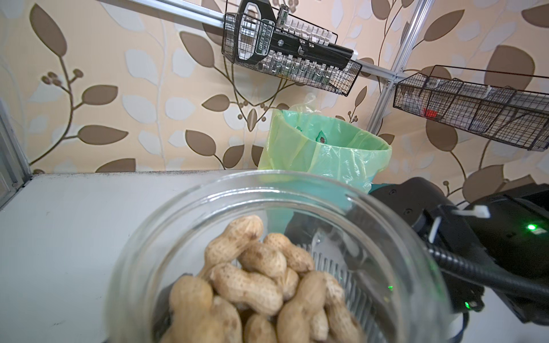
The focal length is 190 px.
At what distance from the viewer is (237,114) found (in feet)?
2.120

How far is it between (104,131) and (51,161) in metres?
0.146

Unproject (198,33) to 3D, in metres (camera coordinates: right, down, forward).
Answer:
(-0.202, -0.343, 0.511)

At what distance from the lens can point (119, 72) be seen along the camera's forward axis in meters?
0.496

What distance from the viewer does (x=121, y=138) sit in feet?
1.808

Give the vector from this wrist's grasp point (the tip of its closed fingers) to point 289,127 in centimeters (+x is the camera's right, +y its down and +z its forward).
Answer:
(2.7, -12.2, 24.5)

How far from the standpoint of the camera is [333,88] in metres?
0.561

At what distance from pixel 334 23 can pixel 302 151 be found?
1.823 ft

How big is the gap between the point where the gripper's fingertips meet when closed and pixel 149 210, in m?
0.472

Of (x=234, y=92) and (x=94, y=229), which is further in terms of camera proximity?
(x=234, y=92)

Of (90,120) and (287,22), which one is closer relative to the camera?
(287,22)

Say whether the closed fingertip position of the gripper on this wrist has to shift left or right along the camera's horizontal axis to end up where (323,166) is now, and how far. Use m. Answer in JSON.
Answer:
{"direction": "right", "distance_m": 0.079}

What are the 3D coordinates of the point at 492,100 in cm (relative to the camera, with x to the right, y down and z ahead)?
(59.1, -17.8, 51.7)

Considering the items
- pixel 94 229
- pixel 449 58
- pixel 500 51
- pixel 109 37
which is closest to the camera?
pixel 94 229

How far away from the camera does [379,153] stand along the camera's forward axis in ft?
1.093

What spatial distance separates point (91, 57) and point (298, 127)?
0.534 metres

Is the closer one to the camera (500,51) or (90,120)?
(90,120)

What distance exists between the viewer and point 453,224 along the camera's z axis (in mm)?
150

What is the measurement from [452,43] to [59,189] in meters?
1.240

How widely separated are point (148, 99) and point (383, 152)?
60.2cm

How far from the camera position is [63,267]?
31.9cm

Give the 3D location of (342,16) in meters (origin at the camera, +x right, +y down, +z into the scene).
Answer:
(0.229, -0.481, 0.634)

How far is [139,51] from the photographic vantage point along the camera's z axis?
0.492 meters

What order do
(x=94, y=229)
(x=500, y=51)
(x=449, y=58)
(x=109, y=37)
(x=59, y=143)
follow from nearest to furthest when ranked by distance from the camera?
(x=94, y=229)
(x=109, y=37)
(x=59, y=143)
(x=500, y=51)
(x=449, y=58)

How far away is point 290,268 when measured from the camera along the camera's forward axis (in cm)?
8.8

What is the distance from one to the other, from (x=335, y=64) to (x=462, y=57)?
488 millimetres

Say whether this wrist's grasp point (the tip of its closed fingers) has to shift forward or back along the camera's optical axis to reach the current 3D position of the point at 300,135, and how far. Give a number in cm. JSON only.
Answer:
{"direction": "forward", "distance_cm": 22.2}
